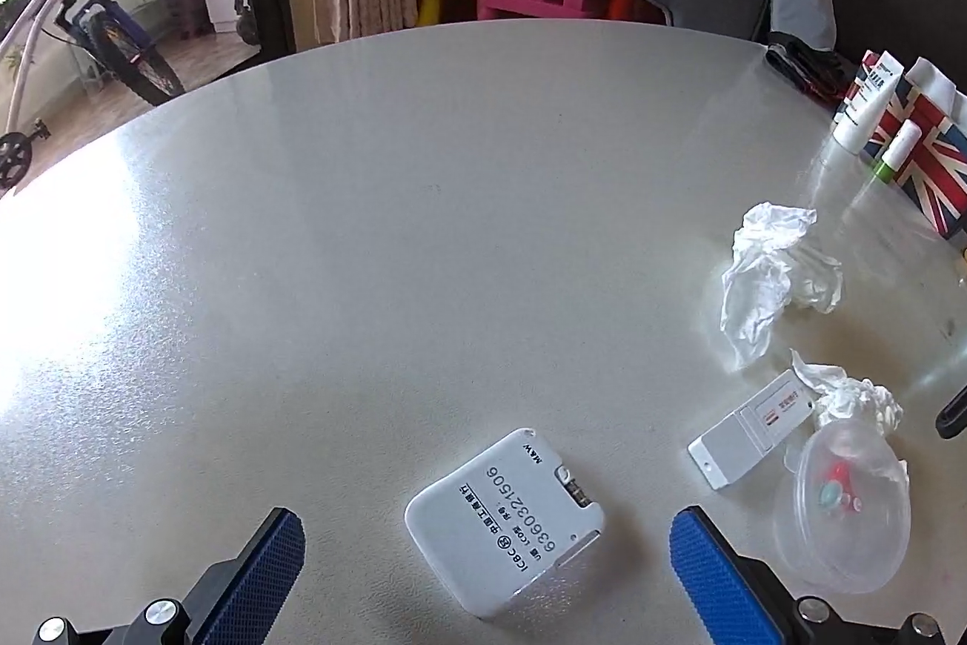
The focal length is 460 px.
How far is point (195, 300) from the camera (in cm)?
15.8
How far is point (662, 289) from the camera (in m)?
0.171
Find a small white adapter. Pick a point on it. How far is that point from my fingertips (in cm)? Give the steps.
Where the fingertips would meet: at (489, 509), depth ≈ 13.1 cm
Small white adapter: at (510, 515), depth ≈ 12.2 cm
Forward = object depth - fingertip depth = 12.2 - 13.1 = -0.9 cm
Right of the fingertips ≈ 0.6 cm
Down from the fingertips ≈ -0.1 cm
Distance = √(forward² + right² + down²) = √((-0.9)² + 0.6² + (-0.1)²) = 1.1 cm
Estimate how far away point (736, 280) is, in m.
0.153
